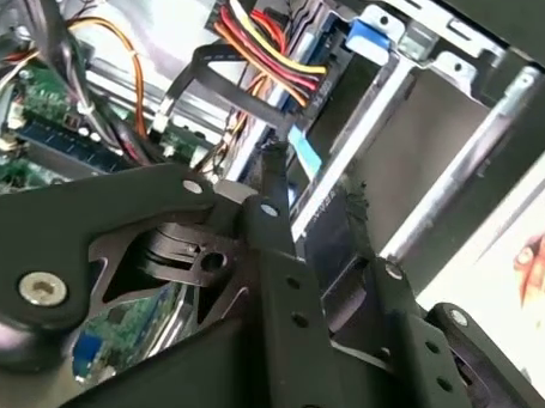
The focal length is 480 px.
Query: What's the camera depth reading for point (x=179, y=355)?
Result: I'd say 73 mm.
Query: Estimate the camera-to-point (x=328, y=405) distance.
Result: Somewhere near 67 mm.
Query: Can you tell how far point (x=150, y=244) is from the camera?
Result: The camera is 107 mm from point (x=150, y=244).
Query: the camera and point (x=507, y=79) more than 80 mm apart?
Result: Yes.
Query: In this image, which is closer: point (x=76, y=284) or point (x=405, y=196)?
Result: Point (x=76, y=284).
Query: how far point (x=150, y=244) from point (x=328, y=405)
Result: Around 57 mm, point to point.
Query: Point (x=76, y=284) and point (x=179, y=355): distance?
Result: Around 19 mm, point to point.
